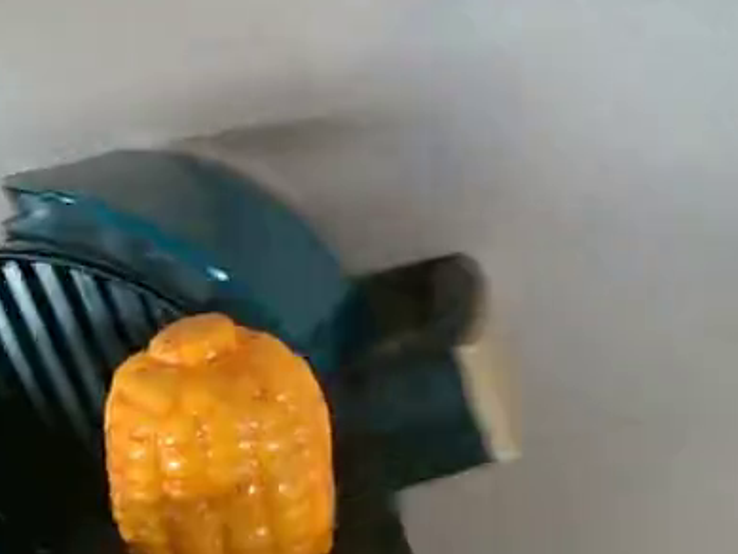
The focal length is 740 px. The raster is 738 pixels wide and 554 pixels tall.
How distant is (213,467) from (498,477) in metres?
0.24

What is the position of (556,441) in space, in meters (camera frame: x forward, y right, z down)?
(0.329, 0.081, 0.072)

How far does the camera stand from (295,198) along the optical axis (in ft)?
1.01

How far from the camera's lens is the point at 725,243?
0.993ft

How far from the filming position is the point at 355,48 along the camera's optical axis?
0.957 feet

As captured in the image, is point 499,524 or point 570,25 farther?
point 499,524

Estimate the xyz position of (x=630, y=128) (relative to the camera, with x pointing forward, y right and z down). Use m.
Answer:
(0.294, 0.098, -0.056)

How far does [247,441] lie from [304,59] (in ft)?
0.69

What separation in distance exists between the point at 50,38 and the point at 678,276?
273mm

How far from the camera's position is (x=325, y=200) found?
0.31 m

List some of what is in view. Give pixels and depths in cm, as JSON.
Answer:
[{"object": "corn", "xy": [224, 482], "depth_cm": 11.6}]

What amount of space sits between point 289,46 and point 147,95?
0.06 metres

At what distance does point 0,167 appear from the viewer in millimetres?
313

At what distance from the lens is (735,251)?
30.3 centimetres

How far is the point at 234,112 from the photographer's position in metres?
0.30

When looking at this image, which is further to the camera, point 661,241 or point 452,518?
point 452,518

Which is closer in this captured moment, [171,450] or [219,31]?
[171,450]

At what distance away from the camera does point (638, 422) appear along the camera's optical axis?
32.4cm
